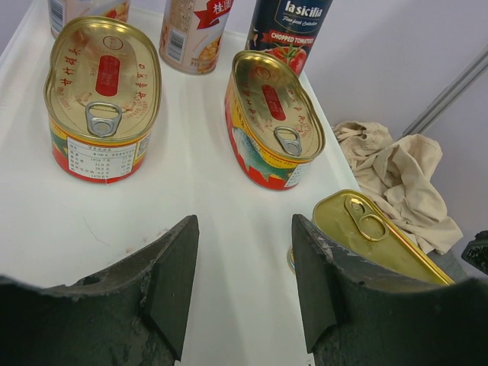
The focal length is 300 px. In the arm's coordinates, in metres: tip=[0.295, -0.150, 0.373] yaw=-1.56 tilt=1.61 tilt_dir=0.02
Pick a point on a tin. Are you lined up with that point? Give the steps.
Tin: at (102, 89)
Spot straight below the gripper: (215, 268)
Error right in the picture ~ -0.097 m
Error up in the picture ~ 0.096 m
Picture right, in the arm's axes = (cos(yaw), sin(yaw)) = (cos(-1.56), sin(-1.56)) = (0.011, -1.000)
Picture up, in the arm's axes = (-sin(yaw), cos(yaw)) = (1.000, 0.011)
Move = error right * picture right + error up * picture up = -0.097 * (0.011, -1.000) + 0.096 * (1.000, 0.011) = (0.095, 0.098) m
Target = tip + move = (0.295, -0.150) + (0.095, 0.098) = (0.390, -0.052) m
Length of the move = sqrt(0.095**2 + 0.098**2) = 0.136 m
Lined up (within 0.02 m)? 0.136 >= 0.02, so no
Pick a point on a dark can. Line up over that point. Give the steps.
Dark can: at (285, 26)
Spot straight below the gripper: (215, 268)
Error right in the picture ~ 0.034 m
Error up in the picture ~ 0.221 m
Picture right, in the arm's axes = (cos(yaw), sin(yaw)) = (cos(-1.56), sin(-1.56)) = (0.011, -1.000)
Picture up, in the arm's axes = (-sin(yaw), cos(yaw)) = (1.000, 0.011)
Move = error right * picture right + error up * picture up = 0.034 * (0.011, -1.000) + 0.221 * (1.000, 0.011) = (0.221, -0.032) m
Target = tip + move = (0.295, -0.150) + (0.221, -0.032) = (0.516, -0.182) m
Length of the move = sqrt(0.221**2 + (-0.032)**2) = 0.223 m
Lined up before moving (within 0.02 m)? 0.223 >= 0.02, so no
